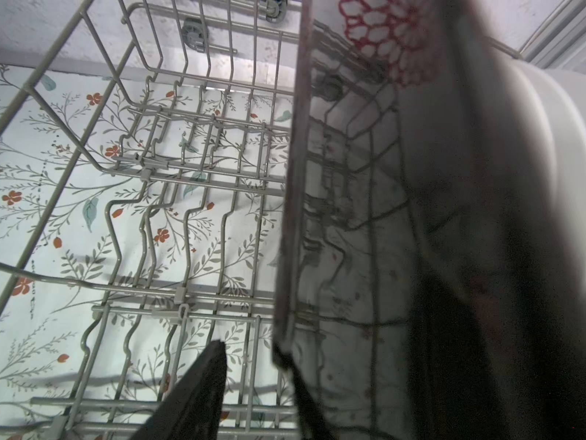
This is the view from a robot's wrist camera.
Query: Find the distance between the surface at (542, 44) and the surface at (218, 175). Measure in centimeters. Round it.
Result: 42
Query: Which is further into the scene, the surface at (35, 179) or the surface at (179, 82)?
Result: surface at (179, 82)
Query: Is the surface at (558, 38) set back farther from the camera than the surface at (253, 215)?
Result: Yes
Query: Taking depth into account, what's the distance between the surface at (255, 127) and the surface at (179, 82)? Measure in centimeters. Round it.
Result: 11
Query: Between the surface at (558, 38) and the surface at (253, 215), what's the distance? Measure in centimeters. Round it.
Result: 41
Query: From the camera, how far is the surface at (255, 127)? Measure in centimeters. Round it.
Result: 29
